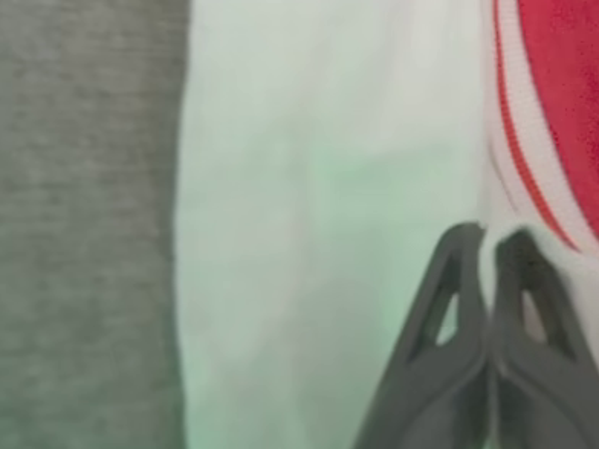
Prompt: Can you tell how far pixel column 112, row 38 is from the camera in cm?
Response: 11.6

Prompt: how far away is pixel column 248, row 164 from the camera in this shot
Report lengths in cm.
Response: 11.1

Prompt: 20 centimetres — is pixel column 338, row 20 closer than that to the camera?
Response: Yep.

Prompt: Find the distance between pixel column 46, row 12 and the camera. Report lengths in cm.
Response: 11.4

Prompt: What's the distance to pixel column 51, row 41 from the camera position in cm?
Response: 11.2

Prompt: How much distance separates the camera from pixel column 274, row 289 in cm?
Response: 10.6

